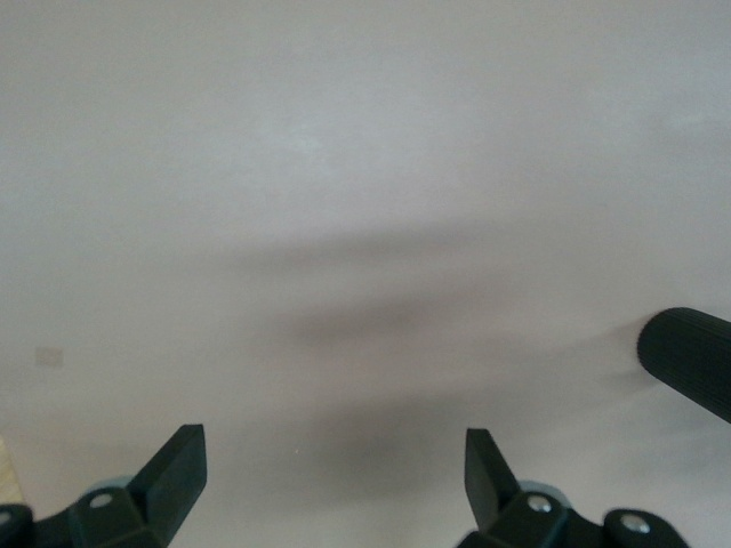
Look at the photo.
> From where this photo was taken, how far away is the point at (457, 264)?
0.506 m
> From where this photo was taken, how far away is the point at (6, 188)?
0.457 m
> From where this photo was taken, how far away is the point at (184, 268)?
0.486 m
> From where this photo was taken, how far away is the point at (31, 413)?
0.506 m
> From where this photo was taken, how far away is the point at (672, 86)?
0.483 m
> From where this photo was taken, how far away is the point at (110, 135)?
0.454 m
